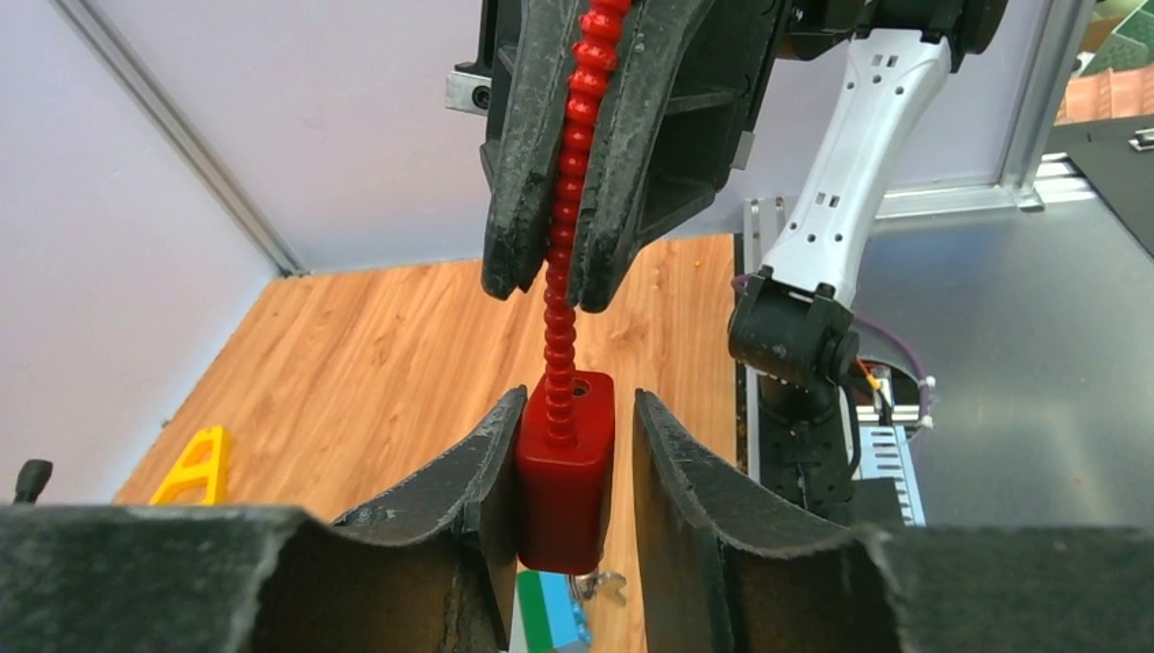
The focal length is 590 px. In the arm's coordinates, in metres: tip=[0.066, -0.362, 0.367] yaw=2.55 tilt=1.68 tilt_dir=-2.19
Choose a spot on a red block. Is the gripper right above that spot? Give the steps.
Red block: pixel (562, 472)
Spot straight below the gripper: below the picture
Gap right in the picture ≈ 0.004 m
Gap up in the picture ≈ -0.036 m (measured in the arm's xy plane; from this camera angle, the point appears above the landing spot)
Picture right, in the arm's axes = (cos(yaw), sin(yaw)) = (cos(2.55), sin(2.55)) = (-0.830, 0.558)
Picture up, in the arm's axes = (-sin(yaw), cos(yaw)) = (-0.558, -0.830)
Move = gap right × picture right + gap up × picture up = 0.004 × (-0.830, 0.558) + (-0.036) × (-0.558, -0.830) = (0.017, 0.032) m
Goal = tip + move = (0.066, -0.362) + (0.017, 0.032) = (0.083, -0.330) m
Distance to move = √(0.017² + 0.032²) = 0.036 m
Lined up (within 0.02 m)? 0.036 ≥ 0.02, so no
